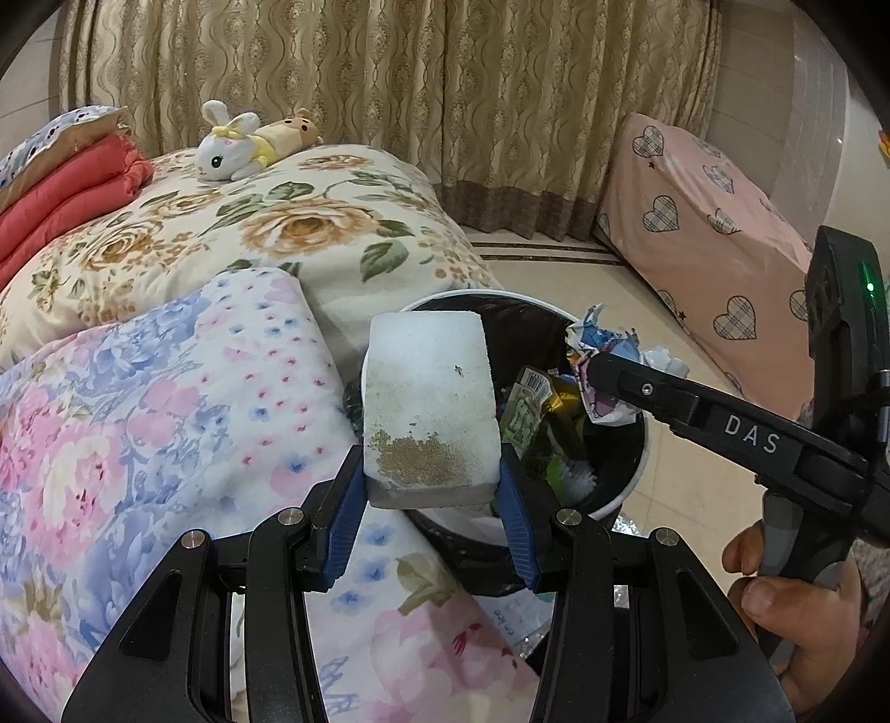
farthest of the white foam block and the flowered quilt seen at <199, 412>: The flowered quilt
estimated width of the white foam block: 1.8 inches
